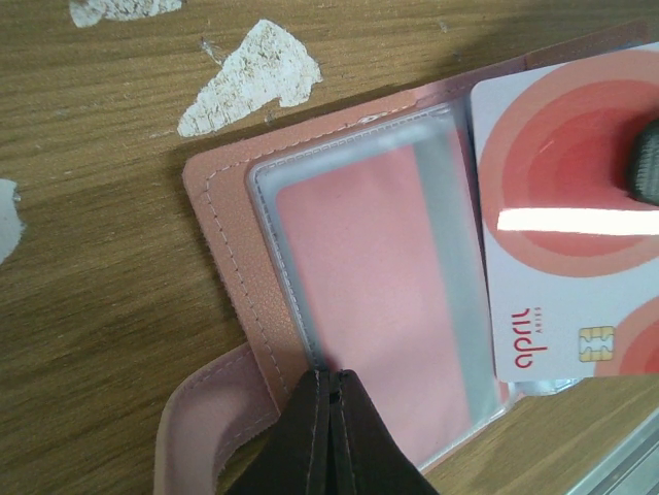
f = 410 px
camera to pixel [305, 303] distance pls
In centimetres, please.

I'd say 9.1 cm.

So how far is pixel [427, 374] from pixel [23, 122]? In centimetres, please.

About 10.5 cm.

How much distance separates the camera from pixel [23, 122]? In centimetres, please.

Roughly 6.9 cm from the viewpoint.

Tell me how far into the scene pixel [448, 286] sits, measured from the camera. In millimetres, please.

107 mm, roughly.

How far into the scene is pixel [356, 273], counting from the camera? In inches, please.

Roughly 3.8 in.

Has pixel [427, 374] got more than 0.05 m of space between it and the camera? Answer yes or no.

yes

